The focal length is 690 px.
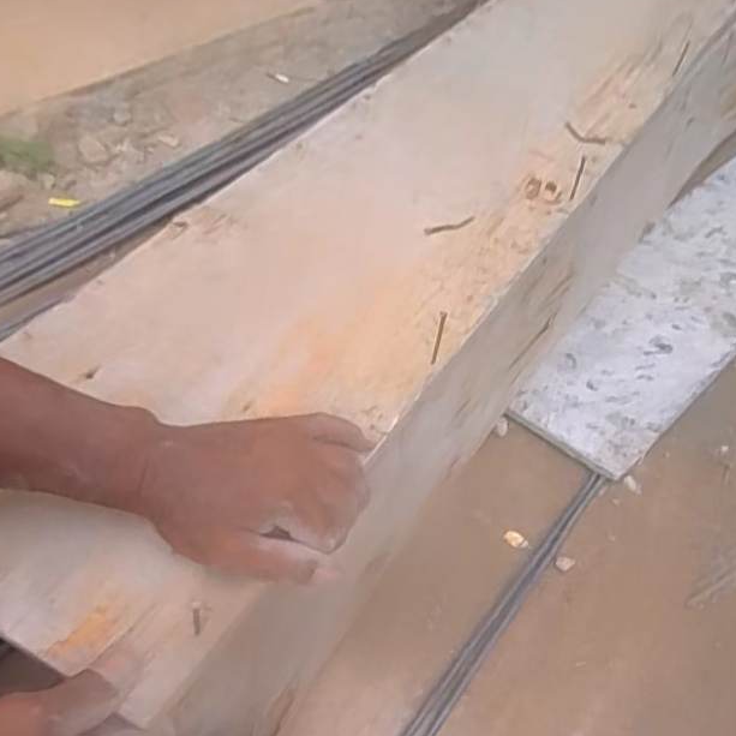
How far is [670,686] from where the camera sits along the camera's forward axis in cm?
59.3

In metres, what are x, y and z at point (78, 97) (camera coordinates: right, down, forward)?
(-0.446, -0.407, 1.245)

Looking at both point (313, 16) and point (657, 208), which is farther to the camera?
point (313, 16)

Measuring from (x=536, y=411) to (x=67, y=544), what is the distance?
572 millimetres

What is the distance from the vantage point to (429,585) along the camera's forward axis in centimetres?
67.2

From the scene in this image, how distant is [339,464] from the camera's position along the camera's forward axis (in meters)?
0.405

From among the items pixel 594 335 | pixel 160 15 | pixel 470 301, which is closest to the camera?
pixel 470 301

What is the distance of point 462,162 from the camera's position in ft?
2.194

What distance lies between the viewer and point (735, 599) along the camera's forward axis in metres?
0.655

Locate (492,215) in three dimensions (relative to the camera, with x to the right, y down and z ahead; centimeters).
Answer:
(10.9, -12.6, 62.0)

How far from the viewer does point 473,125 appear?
2.327ft

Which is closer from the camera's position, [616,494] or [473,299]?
[473,299]

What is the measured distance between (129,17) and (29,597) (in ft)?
5.878

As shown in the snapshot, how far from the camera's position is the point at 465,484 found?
0.763 m

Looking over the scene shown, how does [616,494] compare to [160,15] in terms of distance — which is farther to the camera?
[160,15]

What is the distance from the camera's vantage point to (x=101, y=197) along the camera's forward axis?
3.817ft

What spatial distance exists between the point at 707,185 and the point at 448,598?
0.899 metres

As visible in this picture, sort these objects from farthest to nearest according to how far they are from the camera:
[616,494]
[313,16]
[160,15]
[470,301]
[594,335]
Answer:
1. [160,15]
2. [313,16]
3. [594,335]
4. [616,494]
5. [470,301]

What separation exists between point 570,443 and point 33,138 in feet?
3.049

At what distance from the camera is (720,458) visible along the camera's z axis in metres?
0.788

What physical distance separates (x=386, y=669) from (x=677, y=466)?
42.7 centimetres

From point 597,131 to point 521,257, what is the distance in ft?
0.754

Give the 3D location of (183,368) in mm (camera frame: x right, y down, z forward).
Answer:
(-120, 4, 481)
